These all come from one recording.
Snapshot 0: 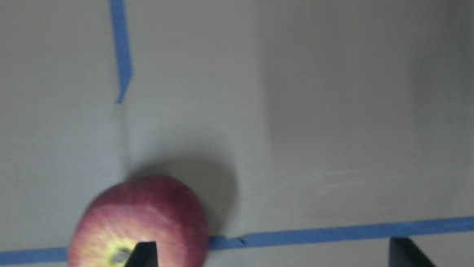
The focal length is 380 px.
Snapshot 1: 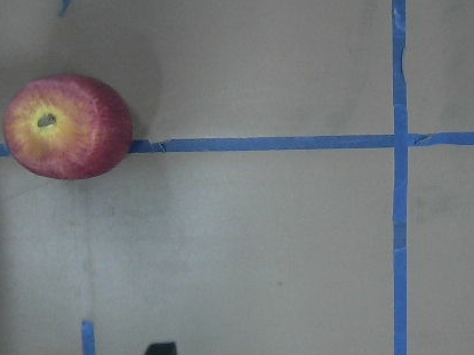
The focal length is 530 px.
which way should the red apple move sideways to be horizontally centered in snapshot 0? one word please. right
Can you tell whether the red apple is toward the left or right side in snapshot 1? left
